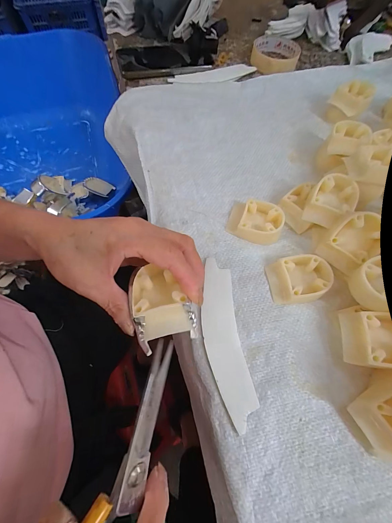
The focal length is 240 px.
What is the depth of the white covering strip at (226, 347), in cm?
23.0
